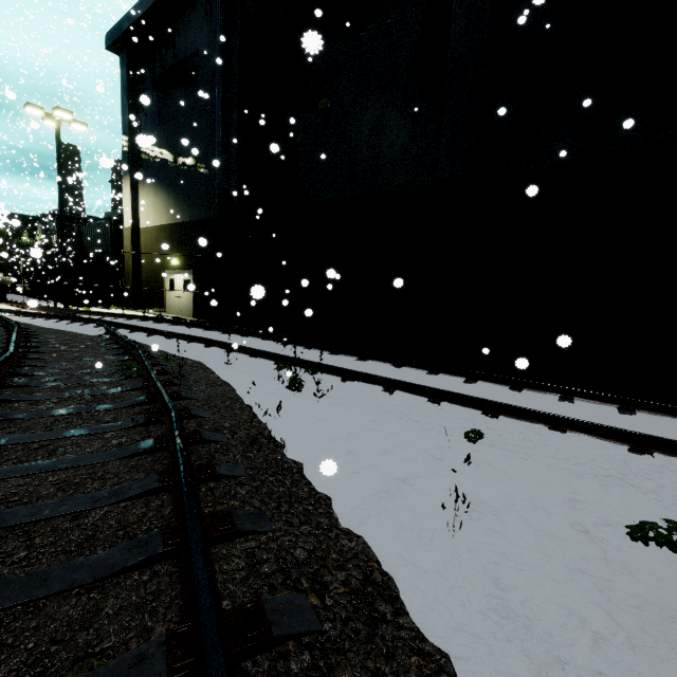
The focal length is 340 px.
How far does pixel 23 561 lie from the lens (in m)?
2.02

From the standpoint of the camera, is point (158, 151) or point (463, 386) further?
point (158, 151)

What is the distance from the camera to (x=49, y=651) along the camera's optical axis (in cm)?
154

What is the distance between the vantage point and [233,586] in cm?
191

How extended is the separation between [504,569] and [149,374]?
555cm

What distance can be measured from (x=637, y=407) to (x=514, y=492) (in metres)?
4.17

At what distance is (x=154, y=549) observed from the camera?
2061 millimetres

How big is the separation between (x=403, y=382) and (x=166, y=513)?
14.0 feet

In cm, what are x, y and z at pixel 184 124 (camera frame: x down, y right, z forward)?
(-1083, -778, 1711)

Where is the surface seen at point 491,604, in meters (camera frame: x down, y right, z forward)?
(1.59, 0.91, 2.02)

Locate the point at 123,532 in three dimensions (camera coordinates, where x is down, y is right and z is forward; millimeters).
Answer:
(1310, -1453, 2285)

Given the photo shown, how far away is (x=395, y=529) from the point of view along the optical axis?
2.63 m

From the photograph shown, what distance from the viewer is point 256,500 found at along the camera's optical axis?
2725 mm

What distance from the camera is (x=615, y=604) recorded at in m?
2.08

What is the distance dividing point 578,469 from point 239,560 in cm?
366

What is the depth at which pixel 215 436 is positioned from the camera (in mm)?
3762

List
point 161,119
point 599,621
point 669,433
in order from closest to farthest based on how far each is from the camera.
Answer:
point 599,621 < point 669,433 < point 161,119

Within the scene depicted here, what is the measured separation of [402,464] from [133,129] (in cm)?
2473

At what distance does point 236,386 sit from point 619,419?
6.32 m

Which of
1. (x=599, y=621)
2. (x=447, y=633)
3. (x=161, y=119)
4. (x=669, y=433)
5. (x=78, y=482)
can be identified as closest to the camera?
(x=447, y=633)

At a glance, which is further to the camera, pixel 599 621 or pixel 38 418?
pixel 38 418

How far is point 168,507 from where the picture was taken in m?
2.56

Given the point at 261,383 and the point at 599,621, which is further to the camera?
the point at 261,383
